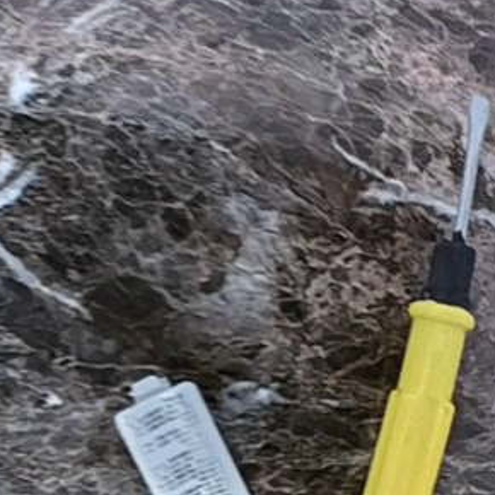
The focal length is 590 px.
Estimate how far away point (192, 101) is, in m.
0.17
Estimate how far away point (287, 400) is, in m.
0.17
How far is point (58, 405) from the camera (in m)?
0.17
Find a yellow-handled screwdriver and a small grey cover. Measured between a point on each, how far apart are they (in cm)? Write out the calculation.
Yellow-handled screwdriver: pixel (413, 448), depth ≈ 14.8 cm
Small grey cover: pixel (195, 478), depth ≈ 15.9 cm
Offset in the image plane ≈ 5.9 cm
Depth offset = 15.9 - 14.8 = 1.1 cm
Total distance = sqrt(offset in the image plane^2 + depth offset^2) = sqrt(5.9^2 + 1.1^2) = 6.0 cm
